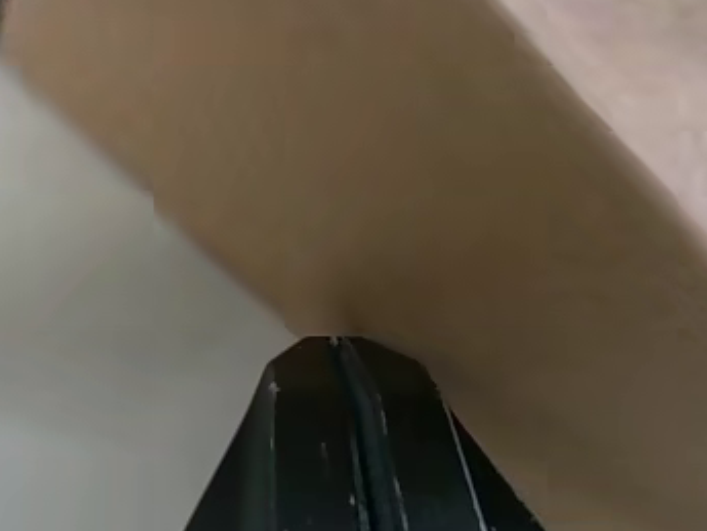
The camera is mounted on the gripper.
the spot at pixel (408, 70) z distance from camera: 6.3 centimeters
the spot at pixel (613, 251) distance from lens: 6.4 centimeters
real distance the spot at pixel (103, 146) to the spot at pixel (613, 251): 5.9 centimeters
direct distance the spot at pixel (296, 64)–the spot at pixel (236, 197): 2.3 centimeters
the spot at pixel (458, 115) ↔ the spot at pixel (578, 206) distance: 1.1 centimeters
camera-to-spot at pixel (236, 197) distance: 8.6 centimeters
